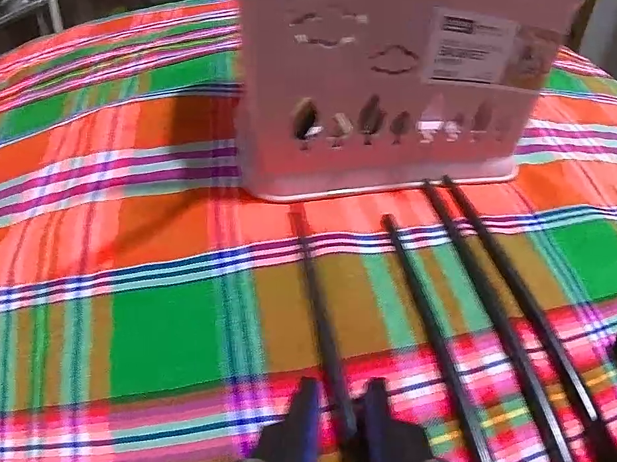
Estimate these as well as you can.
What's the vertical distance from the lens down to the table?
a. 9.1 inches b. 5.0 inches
b.
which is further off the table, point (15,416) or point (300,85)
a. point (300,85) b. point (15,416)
a.
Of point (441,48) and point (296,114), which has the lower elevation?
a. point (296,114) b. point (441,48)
a.
